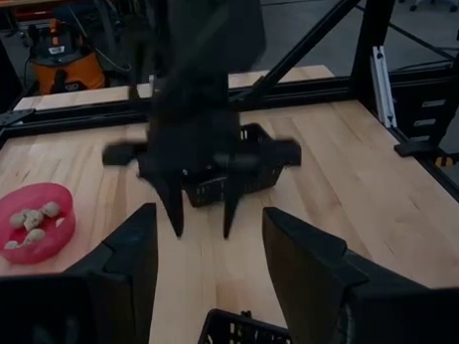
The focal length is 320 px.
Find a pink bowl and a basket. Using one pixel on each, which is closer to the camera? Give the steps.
Pink bowl: pixel (30, 198), depth ≈ 46.2 cm
Basket: pixel (230, 328), depth ≈ 29.5 cm
Compare the depths: 29.5 < 46.2
Closer to the camera: basket
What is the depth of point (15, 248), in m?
0.385
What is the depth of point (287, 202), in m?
0.453
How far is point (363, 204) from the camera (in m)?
0.439
